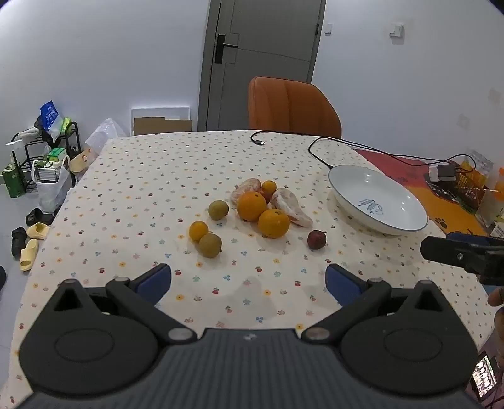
Prompt: If the camera had to face away from the white plate at pixel 375,199, which way would it rotate, left or right?
Response: Left.

Prompt: Assuming grippers parked at each side edge of the image and the closer one picks things up, will the left gripper pick up the white plate at pixel 375,199?
Response: No.

